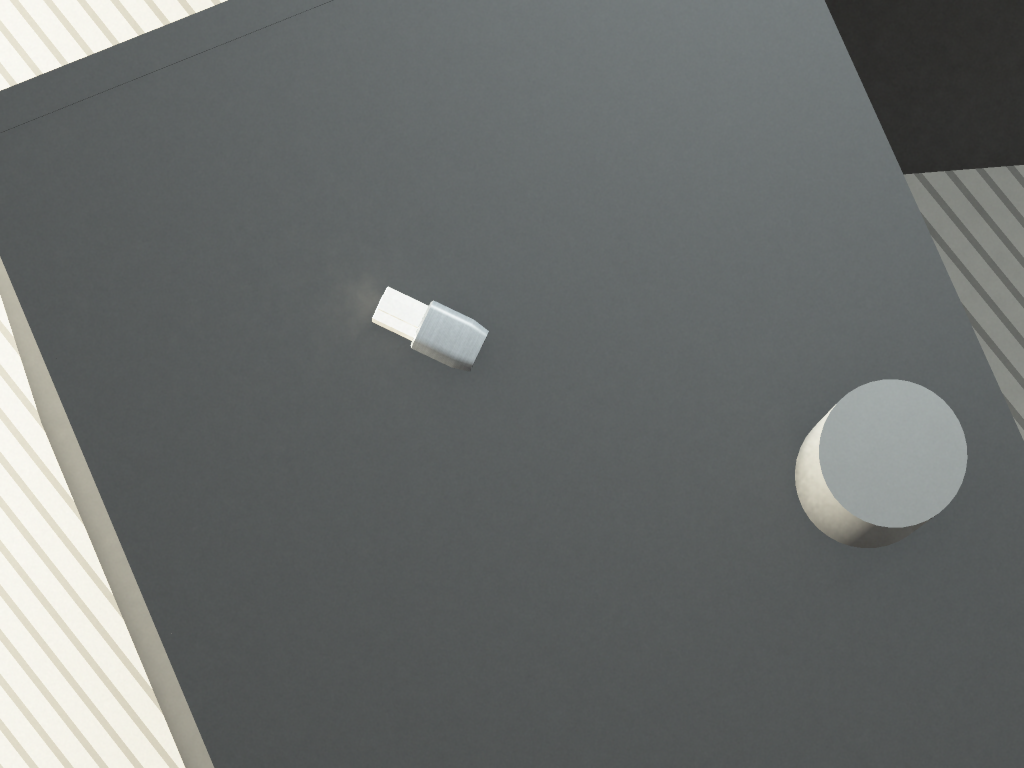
Query: For this image, is the plug near (432, 329) less than 10 ft away from the camera? Yes or no?
Result: Yes
Query: The cylinder near (881, 463) and the plug near (432, 329): distance? I need it in feet.
Result: 0.5 ft
Query: Who's closer to the camera, the surface at (932, 73) or the surface at (716, 42)?
Result: The surface at (716, 42)
Query: Which is farther from the spot the photo was taken from, the surface at (1020, 101) or the surface at (337, 343)?
Result: The surface at (1020, 101)
